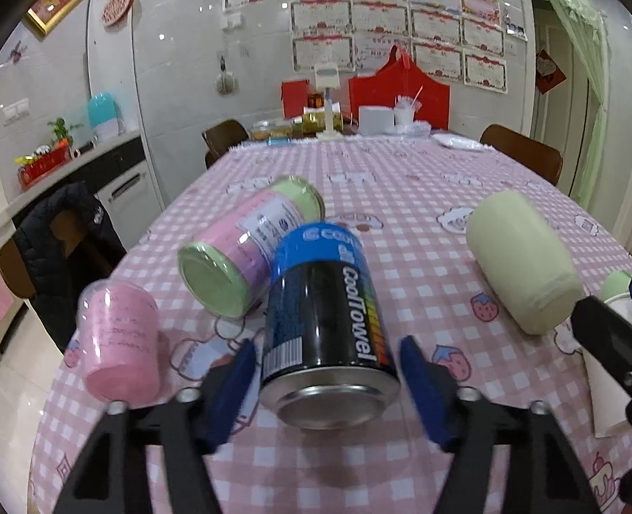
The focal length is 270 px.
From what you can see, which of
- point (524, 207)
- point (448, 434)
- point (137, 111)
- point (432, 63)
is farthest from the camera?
point (137, 111)

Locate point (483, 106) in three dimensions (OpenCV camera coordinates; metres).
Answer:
(0.860, -0.810, 1.018)

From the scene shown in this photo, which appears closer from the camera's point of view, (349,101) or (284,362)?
(284,362)

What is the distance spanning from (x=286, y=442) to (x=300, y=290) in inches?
3.38

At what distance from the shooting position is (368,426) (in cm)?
12.4

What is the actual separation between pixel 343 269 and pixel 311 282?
1.9 centimetres

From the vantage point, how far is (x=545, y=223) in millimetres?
154

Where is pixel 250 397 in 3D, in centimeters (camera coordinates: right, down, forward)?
(-4.2, 8.6, 14.3)

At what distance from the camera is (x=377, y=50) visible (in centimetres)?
91.8

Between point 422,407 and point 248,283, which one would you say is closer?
point 422,407

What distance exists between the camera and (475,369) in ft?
0.466

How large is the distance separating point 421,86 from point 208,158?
2.764 ft

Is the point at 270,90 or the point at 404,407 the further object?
the point at 270,90

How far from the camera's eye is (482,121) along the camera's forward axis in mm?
1069

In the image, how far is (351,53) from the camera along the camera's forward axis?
36.82 inches

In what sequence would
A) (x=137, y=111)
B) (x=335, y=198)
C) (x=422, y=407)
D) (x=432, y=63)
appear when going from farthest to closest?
(x=137, y=111) → (x=432, y=63) → (x=335, y=198) → (x=422, y=407)

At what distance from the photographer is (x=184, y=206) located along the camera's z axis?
38.9 centimetres

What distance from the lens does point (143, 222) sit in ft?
3.855

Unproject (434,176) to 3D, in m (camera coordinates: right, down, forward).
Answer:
(0.214, -0.149, 0.434)

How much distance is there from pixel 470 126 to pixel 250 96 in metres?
1.112

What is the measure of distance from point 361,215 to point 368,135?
51.4 centimetres

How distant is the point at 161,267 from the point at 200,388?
230 mm

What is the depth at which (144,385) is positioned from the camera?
0.125m
